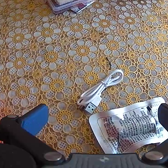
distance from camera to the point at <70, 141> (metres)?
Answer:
0.213 m
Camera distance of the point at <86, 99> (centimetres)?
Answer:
22.1 cm
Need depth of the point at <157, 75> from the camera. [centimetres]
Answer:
25.3 cm
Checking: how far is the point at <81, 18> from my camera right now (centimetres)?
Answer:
28.2 cm
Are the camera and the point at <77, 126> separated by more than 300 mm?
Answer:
no
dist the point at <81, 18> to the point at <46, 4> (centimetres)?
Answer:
7.4 cm
